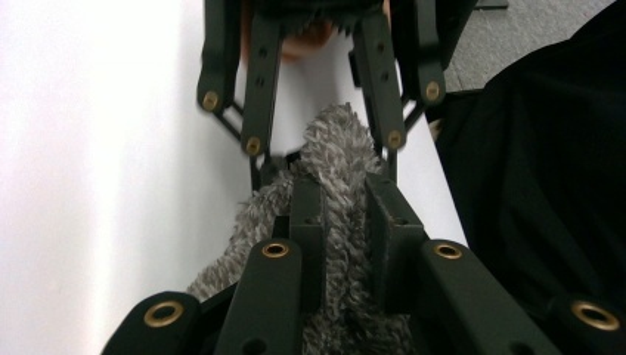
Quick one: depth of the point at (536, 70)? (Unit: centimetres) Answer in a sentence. The point at (536, 70) is at a depth of 32.9 centimetres.
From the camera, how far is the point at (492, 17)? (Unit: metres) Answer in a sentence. The point at (492, 17) appears at a camera distance of 1.159 metres.
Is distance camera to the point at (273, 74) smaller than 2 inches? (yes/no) no
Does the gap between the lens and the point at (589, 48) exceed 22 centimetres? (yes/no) yes
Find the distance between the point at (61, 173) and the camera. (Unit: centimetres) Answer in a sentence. From the lens, the point at (61, 173) is about 18.5 centimetres away.
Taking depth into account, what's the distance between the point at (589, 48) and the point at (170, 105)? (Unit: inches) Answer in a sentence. Taking depth into account, the point at (589, 48) and the point at (170, 105) are 14.4 inches apart.
